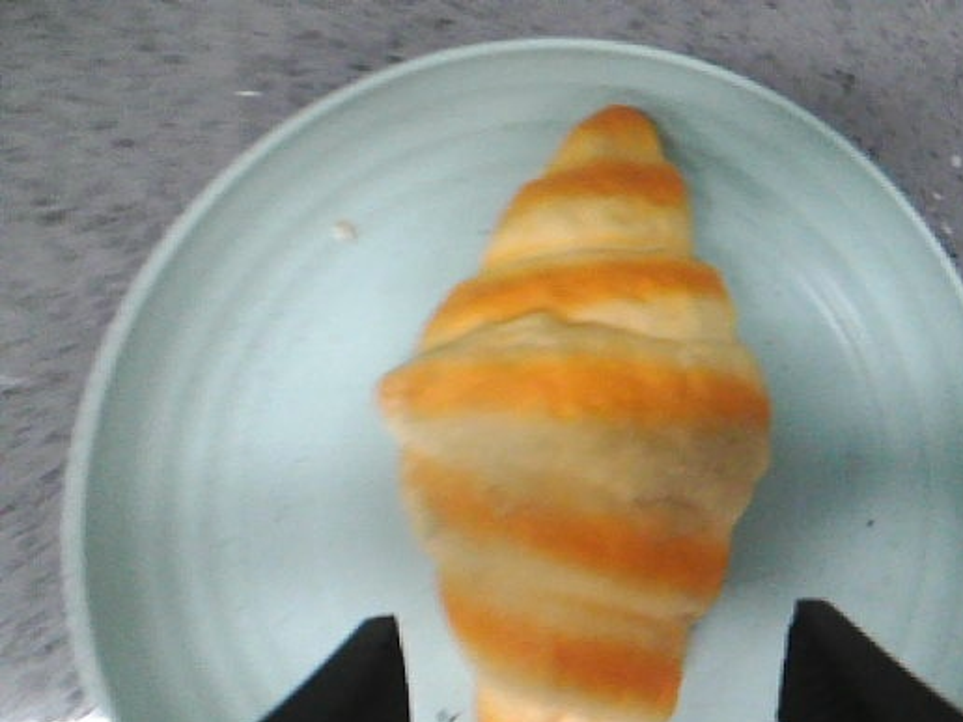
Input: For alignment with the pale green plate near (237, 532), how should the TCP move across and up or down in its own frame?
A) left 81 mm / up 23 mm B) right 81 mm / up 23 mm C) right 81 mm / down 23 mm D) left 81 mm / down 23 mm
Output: D) left 81 mm / down 23 mm
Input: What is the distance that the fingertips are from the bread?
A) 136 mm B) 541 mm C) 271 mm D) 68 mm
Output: D) 68 mm
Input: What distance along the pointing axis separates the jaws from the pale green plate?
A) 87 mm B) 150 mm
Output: A) 87 mm
